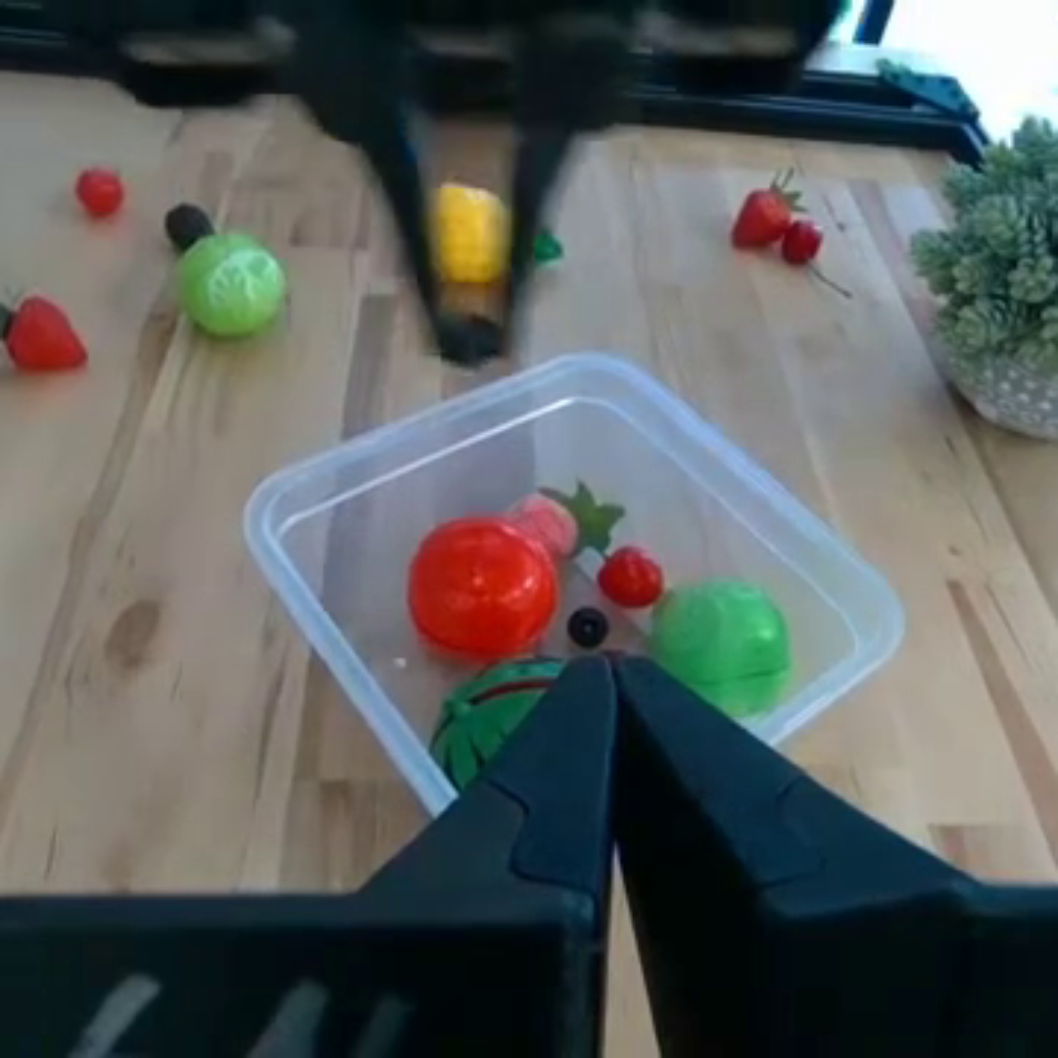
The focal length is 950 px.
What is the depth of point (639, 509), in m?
0.425
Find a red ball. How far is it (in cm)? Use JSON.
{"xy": [95, 189], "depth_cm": 52.3}
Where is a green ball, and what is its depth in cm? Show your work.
Location: (233, 283)
Opposite edges: (180, 285), (286, 285)
Apparent size = 286 - 180 = 106 px
Physical size ~ 4.9 cm
Depth = focal length * physical size / apparent size = 950 * 4.9 / 106 = 43.9 cm
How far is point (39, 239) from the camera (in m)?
0.510
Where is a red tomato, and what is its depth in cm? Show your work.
Location: (483, 574)
Opposite edges: (409, 589), (556, 589)
Apparent size = 556 - 409 = 147 px
Physical size ~ 5.2 cm
Depth = focal length * physical size / apparent size = 950 * 5.2 / 147 = 33.6 cm
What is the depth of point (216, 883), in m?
0.300
